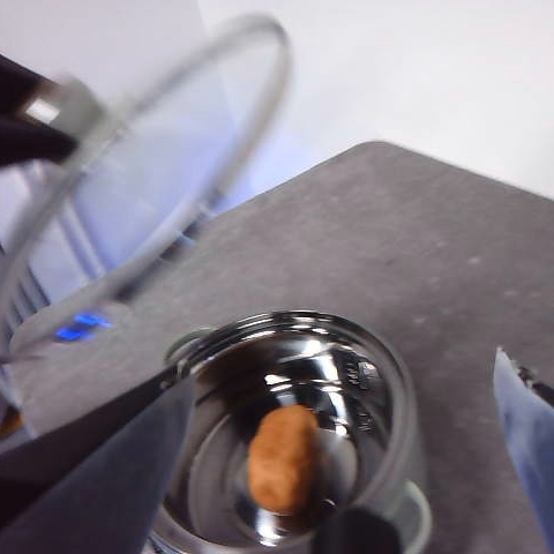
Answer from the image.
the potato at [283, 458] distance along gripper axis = 22.8 cm
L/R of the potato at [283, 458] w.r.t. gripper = left
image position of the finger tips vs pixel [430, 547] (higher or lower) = higher
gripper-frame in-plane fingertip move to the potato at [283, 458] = left 5.2 cm and down 22.2 cm
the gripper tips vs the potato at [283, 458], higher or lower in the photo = higher
